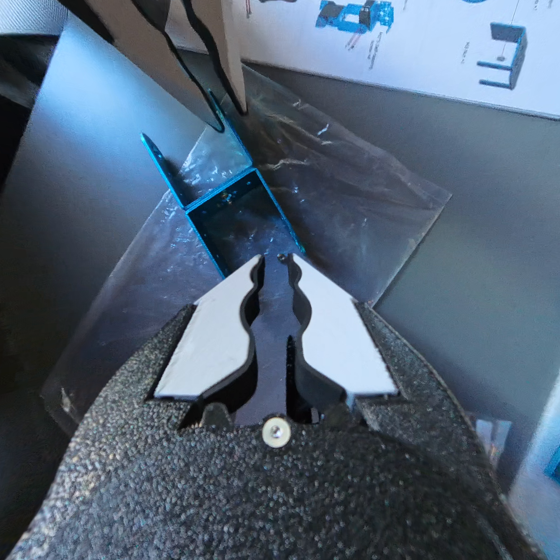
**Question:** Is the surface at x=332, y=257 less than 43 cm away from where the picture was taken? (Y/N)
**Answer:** Y.

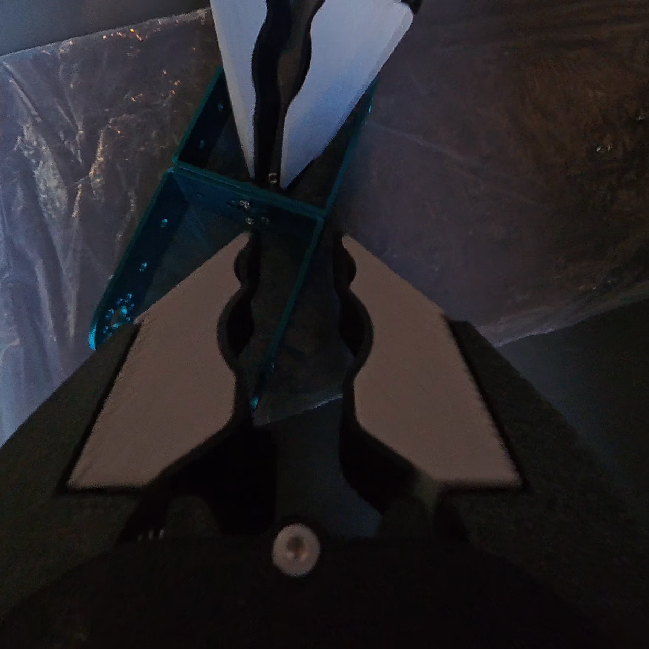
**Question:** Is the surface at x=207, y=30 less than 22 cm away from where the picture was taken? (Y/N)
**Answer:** Y.

